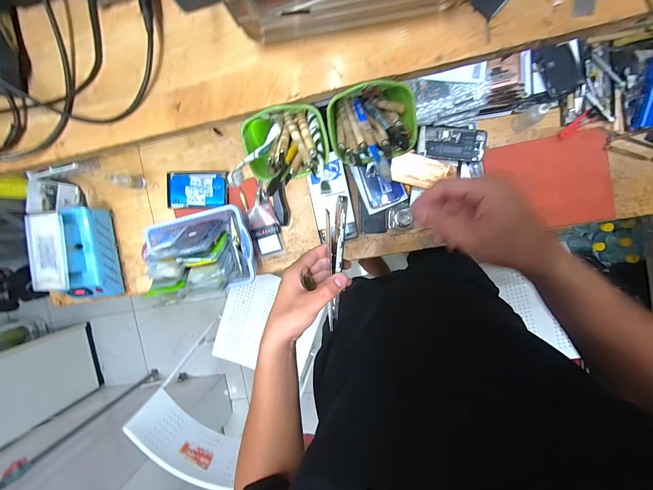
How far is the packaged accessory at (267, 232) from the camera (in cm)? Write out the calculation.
Edges: (255, 202), (276, 254)
True size parallel to the image plane: about 15.0 cm
Size in the image = sqrt((276 - 255)^2 + (254 - 202)^2) = 56 px
Focal length: about 270 px
Distance = focal length * true size / size in the image = 270 * 15.0 / 56 = 72.3 cm
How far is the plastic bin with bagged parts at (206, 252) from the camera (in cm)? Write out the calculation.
Edges: (146, 269), (252, 241)
True size parallel to the image plane: about 28.3 cm
Size in the image = sqrt((252 - 146)^2 + (269 - 241)^2) = 110 px
Distance = focal length * true size / size in the image = 270 * 28.3 / 110 = 69.5 cm
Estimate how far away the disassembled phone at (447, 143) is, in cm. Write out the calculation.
Edges: (417, 140), (485, 147)
True size parallel to the image plane: about 15.5 cm
Size in the image = sqrt((485 - 417)^2 + (147 - 140)^2) = 68 px
Distance = focal length * true size / size in the image = 270 * 15.5 / 68 = 61.5 cm
